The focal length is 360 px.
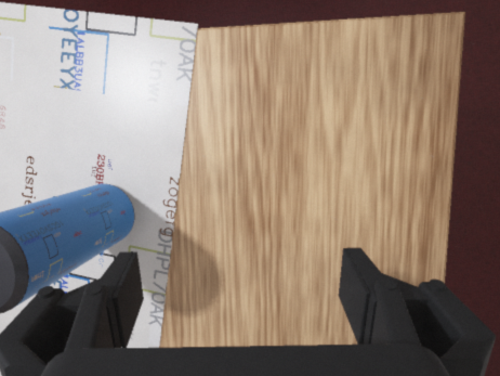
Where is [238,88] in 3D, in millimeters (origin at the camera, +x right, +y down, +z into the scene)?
(-9, -79, 286)

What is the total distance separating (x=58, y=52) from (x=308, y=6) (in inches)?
32.82

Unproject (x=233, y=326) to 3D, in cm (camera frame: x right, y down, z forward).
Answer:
(-1.5, 12.1, 32.0)

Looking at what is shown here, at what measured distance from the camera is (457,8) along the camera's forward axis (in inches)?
36.66

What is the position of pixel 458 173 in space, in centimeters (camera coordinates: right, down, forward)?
(55.3, -4.1, 99.6)

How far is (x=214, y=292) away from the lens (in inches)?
12.50

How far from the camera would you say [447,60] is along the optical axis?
26.3 centimetres

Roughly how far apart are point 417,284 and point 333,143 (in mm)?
128

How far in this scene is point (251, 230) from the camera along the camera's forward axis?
0.996 feet

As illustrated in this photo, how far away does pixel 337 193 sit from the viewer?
28.9 cm

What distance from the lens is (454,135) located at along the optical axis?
271 millimetres

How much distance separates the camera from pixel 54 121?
0.311m

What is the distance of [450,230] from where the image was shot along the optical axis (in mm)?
1023

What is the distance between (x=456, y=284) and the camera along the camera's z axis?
1.045m
